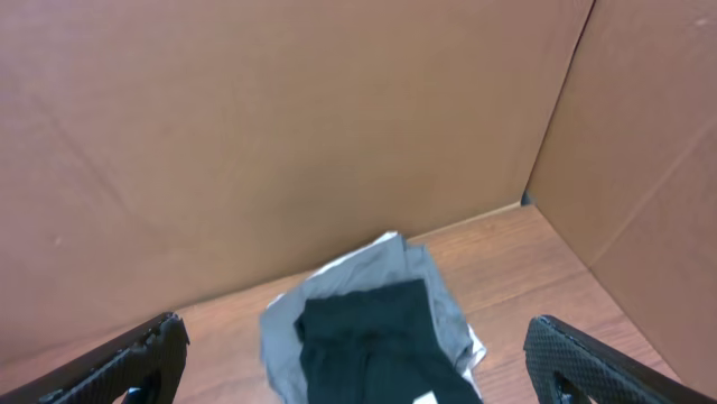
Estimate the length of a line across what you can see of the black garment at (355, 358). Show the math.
Physical size: about 18.5 cm
Opposite edges: (303, 368), (437, 343)
Apparent size = sqrt((437 - 303)^2 + (368 - 343)^2) = 136 px
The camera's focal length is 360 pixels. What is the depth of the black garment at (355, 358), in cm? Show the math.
Depth = focal length * physical size / apparent size = 360 * 18.5 / 136 = 49.0 cm
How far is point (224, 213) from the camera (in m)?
0.54
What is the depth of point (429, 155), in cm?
58.6
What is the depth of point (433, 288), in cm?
54.3
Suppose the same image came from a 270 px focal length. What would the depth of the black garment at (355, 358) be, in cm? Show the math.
Depth = focal length * physical size / apparent size = 270 * 18.5 / 136 = 36.7 cm
